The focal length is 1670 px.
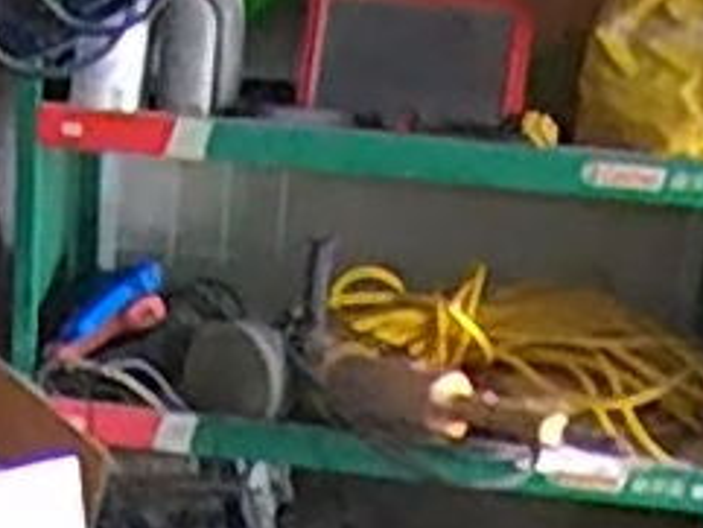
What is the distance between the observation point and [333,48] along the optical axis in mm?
1939

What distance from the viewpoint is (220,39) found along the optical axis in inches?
73.85

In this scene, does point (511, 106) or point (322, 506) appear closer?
point (511, 106)

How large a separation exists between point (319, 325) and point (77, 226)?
0.355 meters

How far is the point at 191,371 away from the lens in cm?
201.0

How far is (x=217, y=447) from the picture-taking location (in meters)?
2.021

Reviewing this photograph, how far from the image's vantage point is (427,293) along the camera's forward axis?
2.254m

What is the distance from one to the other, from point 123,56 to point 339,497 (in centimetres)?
68.7

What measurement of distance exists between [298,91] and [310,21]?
9.1 centimetres

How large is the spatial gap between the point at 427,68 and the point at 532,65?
0.394 feet

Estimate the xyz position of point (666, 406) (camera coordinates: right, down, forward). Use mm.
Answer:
(378, 171, 2063)

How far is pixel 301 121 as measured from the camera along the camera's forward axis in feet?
6.306

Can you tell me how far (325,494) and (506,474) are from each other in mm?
356

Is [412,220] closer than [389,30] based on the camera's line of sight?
No

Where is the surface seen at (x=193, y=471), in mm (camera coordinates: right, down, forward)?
(-193, 254, 2059)

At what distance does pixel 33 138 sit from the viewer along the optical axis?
193.8cm

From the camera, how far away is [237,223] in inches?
91.98

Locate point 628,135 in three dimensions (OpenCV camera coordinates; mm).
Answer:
(308, -144, 1893)

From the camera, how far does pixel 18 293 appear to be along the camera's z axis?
2.049 m

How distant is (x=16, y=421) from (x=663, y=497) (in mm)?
746

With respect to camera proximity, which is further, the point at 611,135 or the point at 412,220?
the point at 412,220
